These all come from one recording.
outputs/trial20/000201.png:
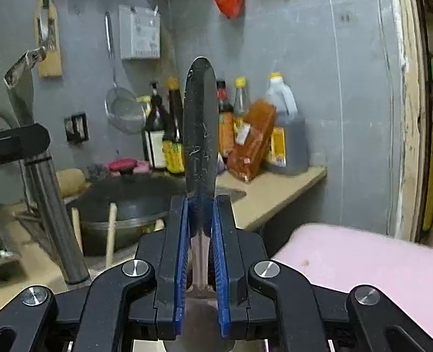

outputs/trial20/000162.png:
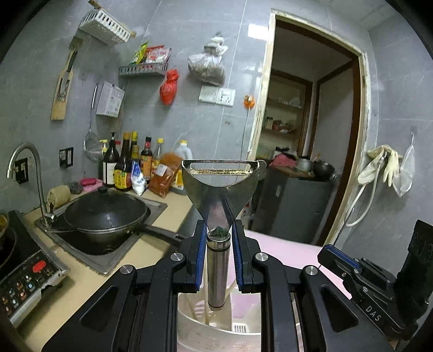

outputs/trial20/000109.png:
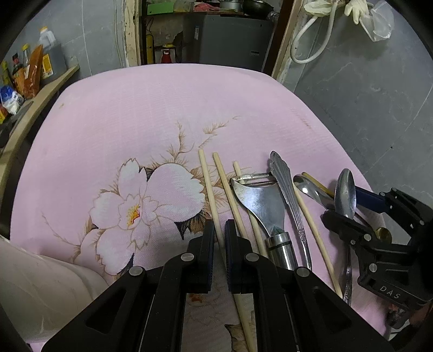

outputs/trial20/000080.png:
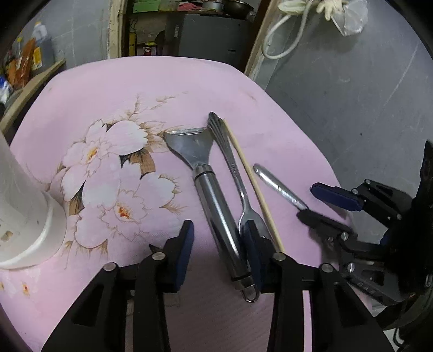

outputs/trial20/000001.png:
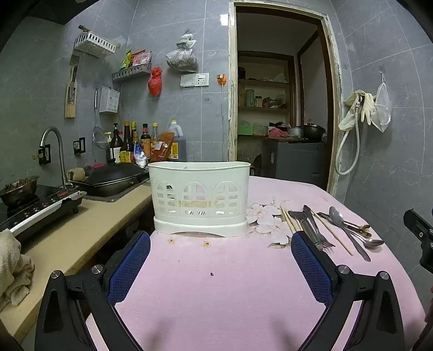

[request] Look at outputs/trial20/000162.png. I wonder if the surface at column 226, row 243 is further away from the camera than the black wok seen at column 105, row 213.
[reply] No.
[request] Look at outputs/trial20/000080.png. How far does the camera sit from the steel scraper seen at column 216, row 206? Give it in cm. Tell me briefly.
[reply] I'd say 12cm.
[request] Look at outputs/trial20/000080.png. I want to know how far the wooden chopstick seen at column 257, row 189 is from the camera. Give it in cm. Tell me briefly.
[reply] About 15cm from the camera.
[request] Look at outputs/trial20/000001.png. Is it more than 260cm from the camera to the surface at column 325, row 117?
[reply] No.
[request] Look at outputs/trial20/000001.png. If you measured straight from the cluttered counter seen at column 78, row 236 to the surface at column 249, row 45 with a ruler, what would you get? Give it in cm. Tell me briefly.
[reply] About 258cm apart.
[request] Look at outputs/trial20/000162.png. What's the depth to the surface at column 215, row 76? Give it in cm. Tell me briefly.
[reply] That's 67cm.
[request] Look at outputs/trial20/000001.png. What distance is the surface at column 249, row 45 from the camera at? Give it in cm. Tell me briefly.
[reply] Roughly 182cm.
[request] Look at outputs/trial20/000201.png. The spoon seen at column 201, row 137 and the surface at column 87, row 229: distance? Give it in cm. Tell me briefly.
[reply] About 53cm apart.
